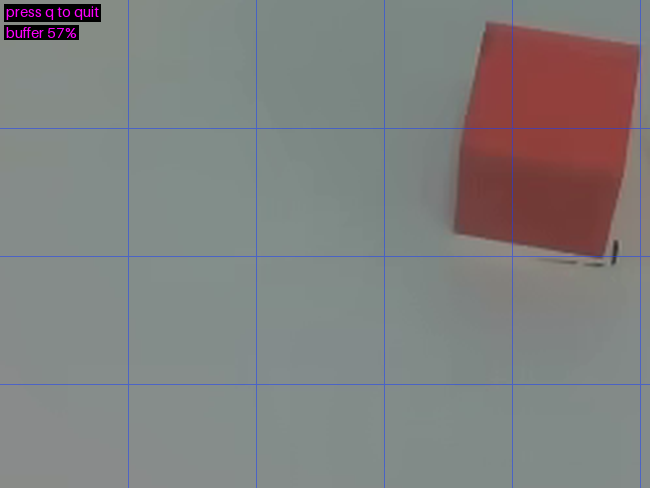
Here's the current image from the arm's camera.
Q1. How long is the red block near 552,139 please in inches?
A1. 2.4

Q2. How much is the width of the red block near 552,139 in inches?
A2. 1.7

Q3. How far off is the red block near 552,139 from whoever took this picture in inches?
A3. 13.2

